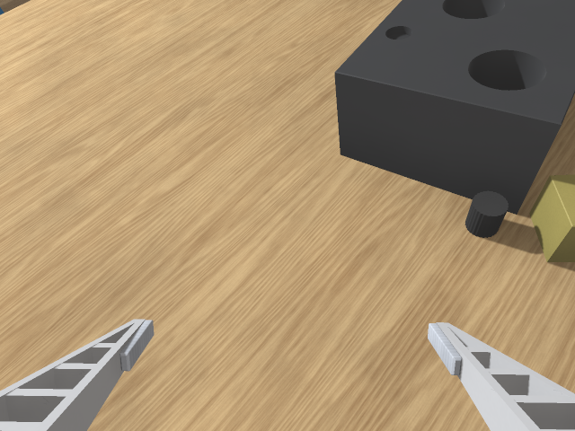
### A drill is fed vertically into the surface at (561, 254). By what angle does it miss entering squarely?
90 degrees.

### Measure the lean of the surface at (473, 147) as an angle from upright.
0 degrees.

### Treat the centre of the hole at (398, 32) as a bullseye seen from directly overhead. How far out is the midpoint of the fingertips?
7 inches.

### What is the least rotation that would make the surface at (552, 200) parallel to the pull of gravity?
0 degrees.

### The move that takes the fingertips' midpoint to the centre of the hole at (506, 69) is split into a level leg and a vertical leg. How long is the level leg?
7 inches.

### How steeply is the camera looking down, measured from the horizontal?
51 degrees.

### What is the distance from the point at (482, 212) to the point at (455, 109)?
2 inches.

